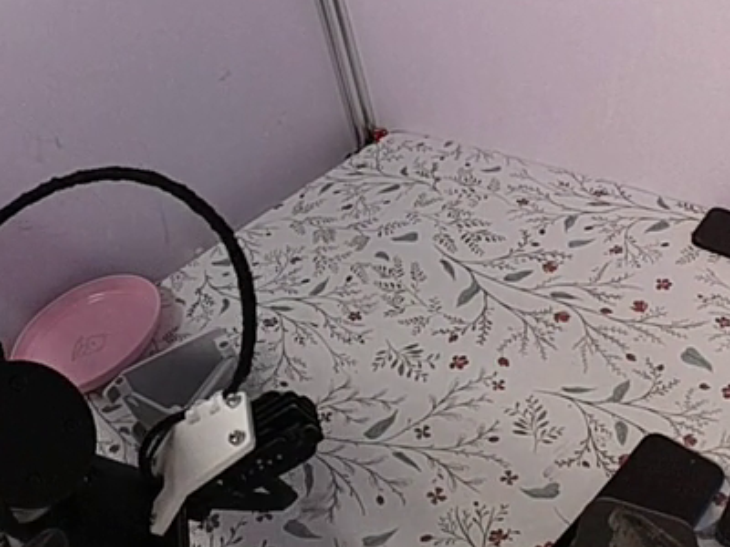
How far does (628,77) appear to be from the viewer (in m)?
0.606

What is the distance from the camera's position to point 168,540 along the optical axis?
0.267 m

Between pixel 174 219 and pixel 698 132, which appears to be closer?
pixel 698 132

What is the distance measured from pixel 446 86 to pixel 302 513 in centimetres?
59.5

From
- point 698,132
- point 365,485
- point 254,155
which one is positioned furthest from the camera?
point 254,155

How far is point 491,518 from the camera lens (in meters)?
0.408

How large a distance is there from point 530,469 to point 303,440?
0.229 metres

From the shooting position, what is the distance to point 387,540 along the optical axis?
1.356ft

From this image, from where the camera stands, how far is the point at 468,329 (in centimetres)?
56.7

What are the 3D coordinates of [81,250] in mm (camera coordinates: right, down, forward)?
(-364, -27, 741)

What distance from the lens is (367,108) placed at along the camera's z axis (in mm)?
959

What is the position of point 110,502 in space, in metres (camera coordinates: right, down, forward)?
(-0.121, 0.112, 0.269)

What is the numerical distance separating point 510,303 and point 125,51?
0.540m

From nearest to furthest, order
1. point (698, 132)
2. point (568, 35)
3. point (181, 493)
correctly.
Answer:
point (181, 493) < point (698, 132) < point (568, 35)

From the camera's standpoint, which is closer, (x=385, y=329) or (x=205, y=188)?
(x=385, y=329)

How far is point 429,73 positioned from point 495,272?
1.129 feet

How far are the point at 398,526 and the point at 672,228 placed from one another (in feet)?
1.372

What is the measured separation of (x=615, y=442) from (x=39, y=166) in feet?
2.219

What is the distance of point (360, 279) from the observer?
2.178 ft

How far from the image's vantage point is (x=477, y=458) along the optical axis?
45.3cm

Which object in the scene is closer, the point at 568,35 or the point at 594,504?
the point at 594,504

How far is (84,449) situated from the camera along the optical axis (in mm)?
213

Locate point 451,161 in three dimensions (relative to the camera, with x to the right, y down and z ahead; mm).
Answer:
(117, -150, 822)
